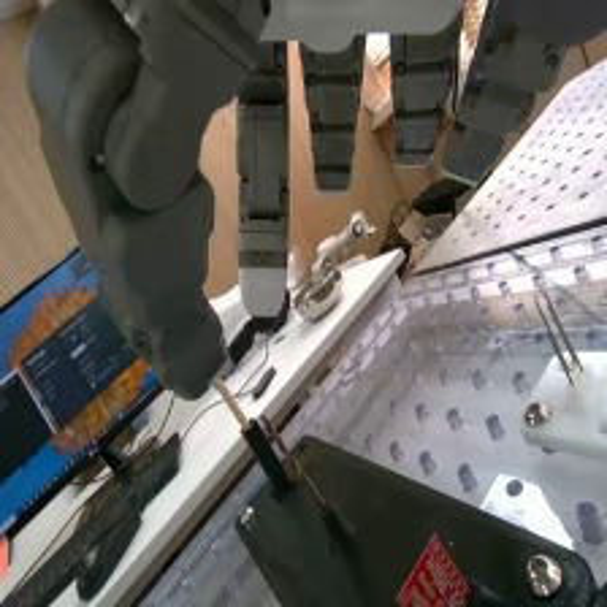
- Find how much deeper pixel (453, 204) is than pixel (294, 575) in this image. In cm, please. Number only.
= 216.0
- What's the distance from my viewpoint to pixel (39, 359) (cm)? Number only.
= 81.7
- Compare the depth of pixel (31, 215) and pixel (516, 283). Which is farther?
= pixel (31, 215)
